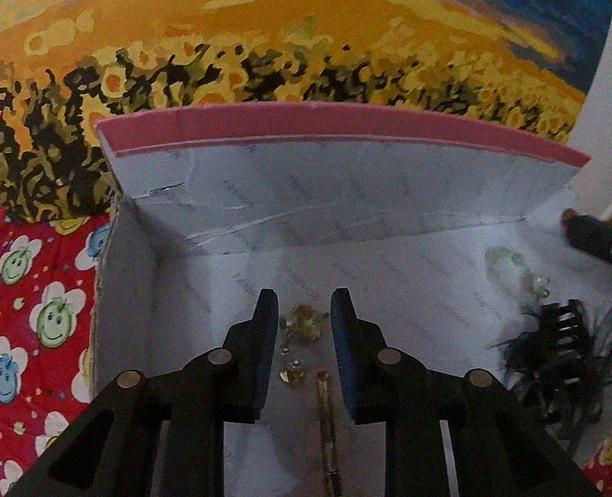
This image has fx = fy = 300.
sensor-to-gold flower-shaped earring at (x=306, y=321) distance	139 mm
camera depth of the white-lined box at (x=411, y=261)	170 mm
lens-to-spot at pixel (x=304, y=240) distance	163 mm
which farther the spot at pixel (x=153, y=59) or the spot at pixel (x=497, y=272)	the spot at pixel (x=497, y=272)
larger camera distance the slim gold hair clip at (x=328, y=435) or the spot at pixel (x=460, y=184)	the spot at pixel (x=460, y=184)
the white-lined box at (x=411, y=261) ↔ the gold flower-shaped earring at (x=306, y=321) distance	74 mm
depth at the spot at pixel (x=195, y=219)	131 mm
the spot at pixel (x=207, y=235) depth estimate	144 mm
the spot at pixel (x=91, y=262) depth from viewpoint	142 mm
